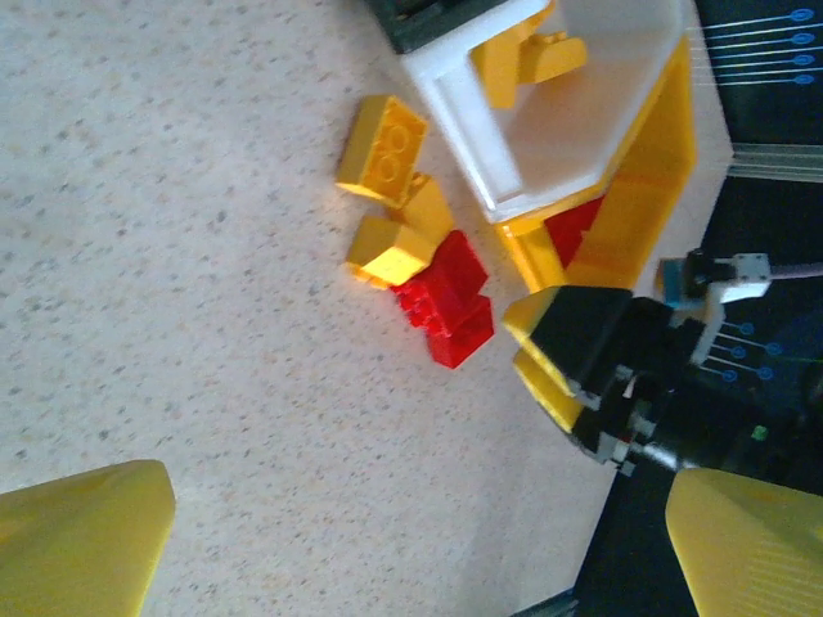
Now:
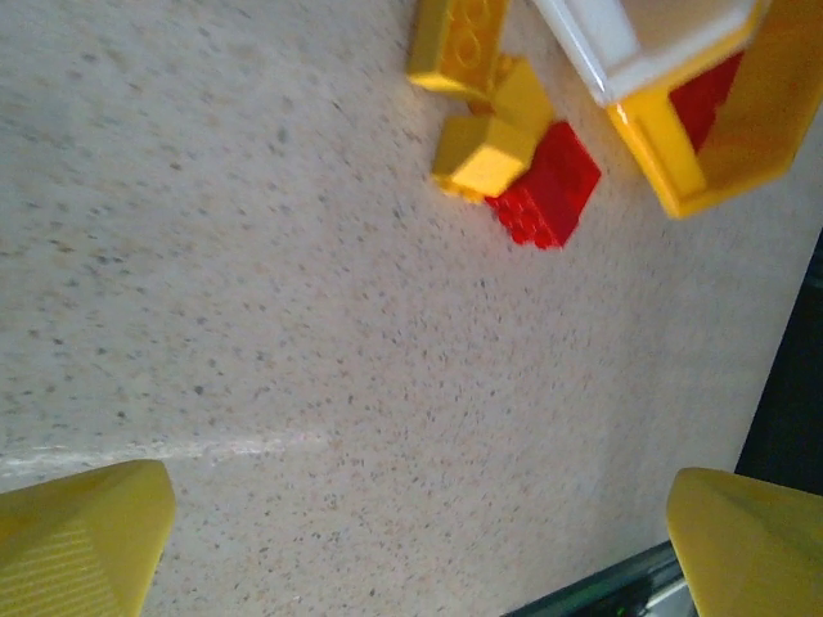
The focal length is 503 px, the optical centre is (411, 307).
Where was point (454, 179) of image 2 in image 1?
[364, 268]
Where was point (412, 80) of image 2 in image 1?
[339, 184]
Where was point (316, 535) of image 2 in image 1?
[194, 586]
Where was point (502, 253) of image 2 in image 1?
[399, 334]
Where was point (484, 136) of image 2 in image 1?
[393, 240]
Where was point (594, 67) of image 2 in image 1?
[487, 193]
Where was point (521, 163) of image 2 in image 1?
[422, 262]
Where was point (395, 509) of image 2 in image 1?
[275, 564]
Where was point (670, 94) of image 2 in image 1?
[545, 221]
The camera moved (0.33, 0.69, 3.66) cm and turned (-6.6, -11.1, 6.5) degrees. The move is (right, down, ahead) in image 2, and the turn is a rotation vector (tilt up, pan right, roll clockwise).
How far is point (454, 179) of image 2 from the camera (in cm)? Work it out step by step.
In image 1: (364, 268)
Lens distortion: small
Without the rotation = (364, 268) rotated by (6.6, 11.1, -6.5) degrees = (454, 209)
Parallax in y = 209 - 179 = 30 px
Pixels from centre = 209 - 307 = -98 px
Depth = (focal length · move down - pixels from centre · move ahead) / parallax = (503 · 0.69 - (-98) · 3.66) / 30 = (347.07 - (-358.68)) / 30 = 705.75 / 30 = 23.5 cm
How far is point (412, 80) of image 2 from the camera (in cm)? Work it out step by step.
In image 1: (339, 184)
Lens distortion: small
Without the rotation = (339, 184) rotated by (6.6, 11.1, -6.5) degrees = (419, 126)
Parallax in y = 126 - 80 = 46 px
Pixels from centre = 126 - 307 = -181 px
Depth = (focal length · move down - pixels from centre · move ahead) / parallax = (503 · 0.69 - (-181) · 3.66) / 46 = (347.07 - (-662.46)) / 46 = 1009.53 / 46 = 21.9 cm
